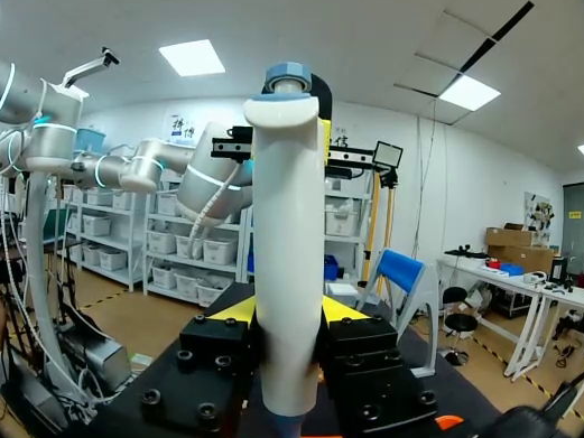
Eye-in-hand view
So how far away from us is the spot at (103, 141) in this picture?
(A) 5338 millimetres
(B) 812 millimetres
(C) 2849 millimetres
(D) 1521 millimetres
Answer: C
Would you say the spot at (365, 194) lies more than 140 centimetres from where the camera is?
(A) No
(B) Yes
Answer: B
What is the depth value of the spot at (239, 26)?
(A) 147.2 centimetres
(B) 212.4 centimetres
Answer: A
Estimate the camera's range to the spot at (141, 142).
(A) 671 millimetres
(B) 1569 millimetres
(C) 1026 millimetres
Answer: A
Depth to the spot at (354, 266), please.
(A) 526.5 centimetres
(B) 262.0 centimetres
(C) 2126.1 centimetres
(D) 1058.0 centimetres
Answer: B
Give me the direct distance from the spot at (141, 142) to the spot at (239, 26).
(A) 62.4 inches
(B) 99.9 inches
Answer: A
